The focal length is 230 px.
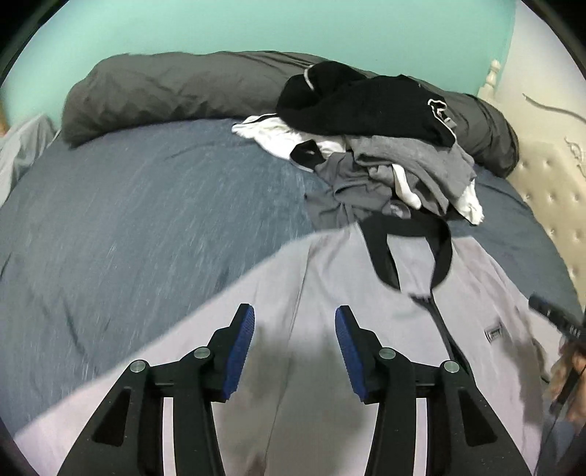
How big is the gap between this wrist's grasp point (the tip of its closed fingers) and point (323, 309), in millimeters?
94

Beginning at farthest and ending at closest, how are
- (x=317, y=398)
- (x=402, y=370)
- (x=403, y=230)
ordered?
1. (x=403, y=230)
2. (x=317, y=398)
3. (x=402, y=370)

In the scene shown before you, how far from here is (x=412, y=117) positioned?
0.30 metres

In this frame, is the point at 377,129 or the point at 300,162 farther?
the point at 300,162

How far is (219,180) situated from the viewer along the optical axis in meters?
0.33

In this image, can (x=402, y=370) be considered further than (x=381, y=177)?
No

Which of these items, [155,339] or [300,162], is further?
[300,162]

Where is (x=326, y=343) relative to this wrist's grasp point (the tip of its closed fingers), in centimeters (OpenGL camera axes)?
(3.0, -4.7, -6.5)

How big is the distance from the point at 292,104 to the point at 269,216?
0.30m

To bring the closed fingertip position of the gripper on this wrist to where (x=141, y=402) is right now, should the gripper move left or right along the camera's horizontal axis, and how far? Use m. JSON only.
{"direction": "left", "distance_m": 0.048}

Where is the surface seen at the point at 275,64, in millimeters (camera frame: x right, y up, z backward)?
(-46, 486, -434)

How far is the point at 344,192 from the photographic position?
0.34 m

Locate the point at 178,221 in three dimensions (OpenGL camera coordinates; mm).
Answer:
(-151, 42, -271)

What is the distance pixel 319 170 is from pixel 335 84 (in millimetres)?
219

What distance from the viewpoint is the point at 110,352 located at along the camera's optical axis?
0.514 feet

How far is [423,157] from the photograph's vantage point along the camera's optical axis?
30.5cm

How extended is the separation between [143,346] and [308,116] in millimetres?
466

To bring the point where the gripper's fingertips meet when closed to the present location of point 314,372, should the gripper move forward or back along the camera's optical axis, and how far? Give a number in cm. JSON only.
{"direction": "forward", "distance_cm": 4.7}

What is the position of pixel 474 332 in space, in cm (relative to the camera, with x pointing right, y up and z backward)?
(25.0, -10.9, -22.8)

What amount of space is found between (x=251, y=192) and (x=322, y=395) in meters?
0.28

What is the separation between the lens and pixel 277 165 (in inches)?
14.97

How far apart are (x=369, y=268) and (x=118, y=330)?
287mm

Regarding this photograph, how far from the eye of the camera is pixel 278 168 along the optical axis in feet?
1.23

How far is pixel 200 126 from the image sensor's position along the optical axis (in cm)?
43.1

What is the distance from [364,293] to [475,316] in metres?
0.20

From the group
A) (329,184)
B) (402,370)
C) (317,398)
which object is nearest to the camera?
(402,370)

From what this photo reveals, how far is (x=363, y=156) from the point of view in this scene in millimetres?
338
